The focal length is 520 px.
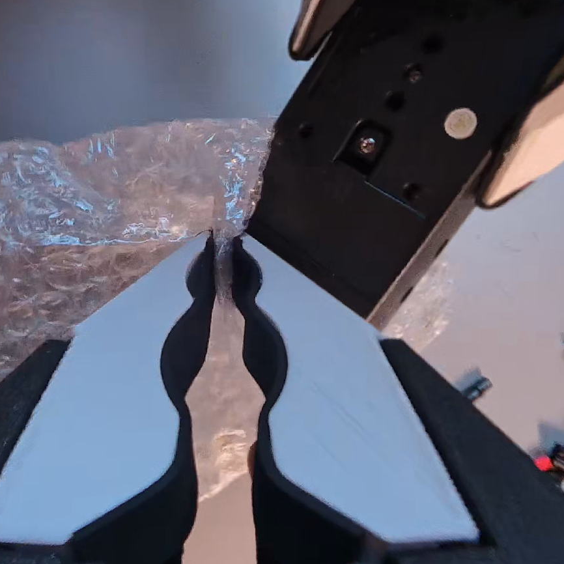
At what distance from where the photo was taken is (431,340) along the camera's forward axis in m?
0.232

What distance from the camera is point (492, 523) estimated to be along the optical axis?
6.8cm

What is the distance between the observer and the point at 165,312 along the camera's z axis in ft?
0.328

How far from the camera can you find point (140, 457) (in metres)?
0.071

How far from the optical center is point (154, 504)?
6.6 centimetres

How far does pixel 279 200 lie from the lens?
147 millimetres

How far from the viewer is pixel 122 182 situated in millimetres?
148
